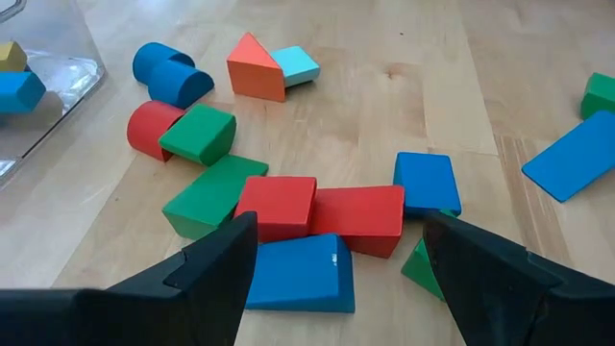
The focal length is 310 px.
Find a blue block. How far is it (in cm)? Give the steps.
Position in the image: (302, 282)
Edges: (299, 311), (302, 239)
Size in pixels = sqrt((302 - 299)^2 + (311 - 239)^2) = 72 px
Actual size ≈ 3.2 cm
Depth = focal length * actual size / size in pixels = 310 * 3.2 / 72 = 13.8 cm
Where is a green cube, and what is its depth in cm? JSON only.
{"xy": [202, 207], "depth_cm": 15.2}
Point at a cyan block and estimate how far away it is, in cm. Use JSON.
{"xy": [300, 66], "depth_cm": 23.1}
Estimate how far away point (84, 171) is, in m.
0.190
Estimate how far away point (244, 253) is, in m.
0.093
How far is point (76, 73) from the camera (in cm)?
22.6
